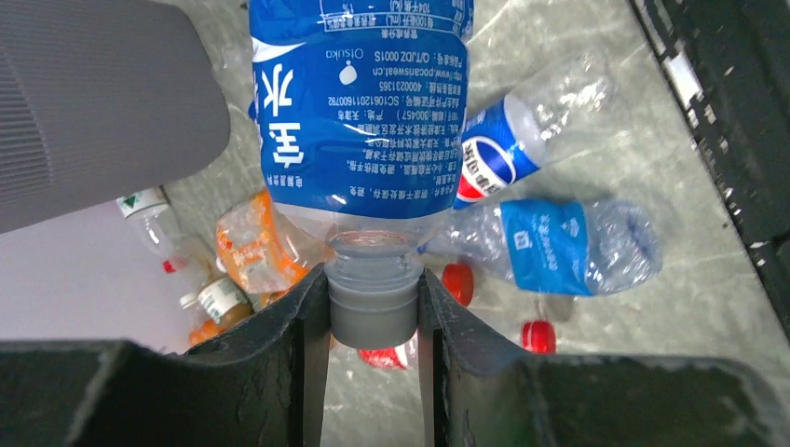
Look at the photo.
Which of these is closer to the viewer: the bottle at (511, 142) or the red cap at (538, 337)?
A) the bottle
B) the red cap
A
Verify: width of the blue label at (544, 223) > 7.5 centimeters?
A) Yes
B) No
B
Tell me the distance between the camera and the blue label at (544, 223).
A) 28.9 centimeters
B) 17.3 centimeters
A
